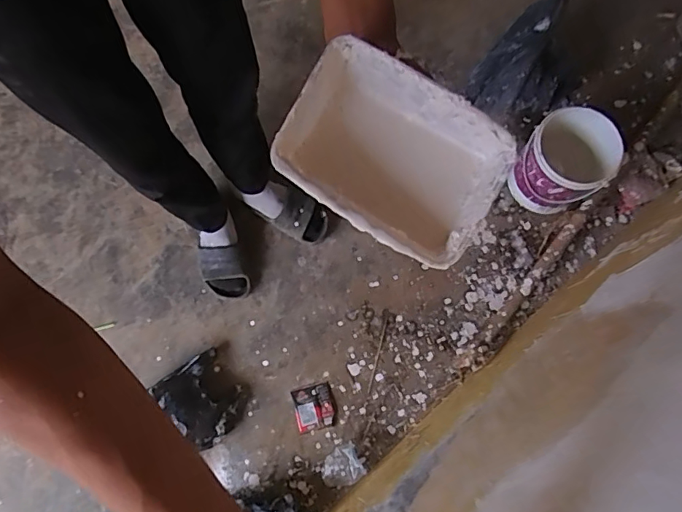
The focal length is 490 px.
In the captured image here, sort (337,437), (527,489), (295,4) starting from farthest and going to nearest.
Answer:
(295,4) → (337,437) → (527,489)

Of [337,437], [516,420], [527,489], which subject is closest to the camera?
[527,489]

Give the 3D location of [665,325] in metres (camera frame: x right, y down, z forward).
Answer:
(0.380, 0.082, 0.581)

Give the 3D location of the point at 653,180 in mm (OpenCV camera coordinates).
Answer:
(717, -172, 1152)

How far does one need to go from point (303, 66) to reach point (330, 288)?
1.868 ft

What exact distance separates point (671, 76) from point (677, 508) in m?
1.228

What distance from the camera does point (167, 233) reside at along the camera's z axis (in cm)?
116.6

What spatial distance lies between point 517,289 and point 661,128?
0.545m

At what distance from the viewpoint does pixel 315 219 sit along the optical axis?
113.3cm

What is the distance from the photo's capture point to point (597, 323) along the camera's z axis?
2.474 ft

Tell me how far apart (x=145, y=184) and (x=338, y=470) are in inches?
26.78

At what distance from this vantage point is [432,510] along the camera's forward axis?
0.613m

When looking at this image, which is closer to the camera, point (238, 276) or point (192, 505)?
point (192, 505)

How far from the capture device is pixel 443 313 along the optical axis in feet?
3.699

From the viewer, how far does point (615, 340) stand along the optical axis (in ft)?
2.150

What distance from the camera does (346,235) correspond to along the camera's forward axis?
3.847ft

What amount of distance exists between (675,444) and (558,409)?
0.231m

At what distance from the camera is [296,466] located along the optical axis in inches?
40.83

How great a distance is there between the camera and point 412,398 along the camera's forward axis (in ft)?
3.541

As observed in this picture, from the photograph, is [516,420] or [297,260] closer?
[516,420]

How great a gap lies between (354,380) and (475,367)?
26.8 centimetres

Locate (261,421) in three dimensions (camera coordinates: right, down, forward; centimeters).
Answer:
(-17.7, 36.6, 106.6)

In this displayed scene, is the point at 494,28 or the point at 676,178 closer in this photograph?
the point at 676,178
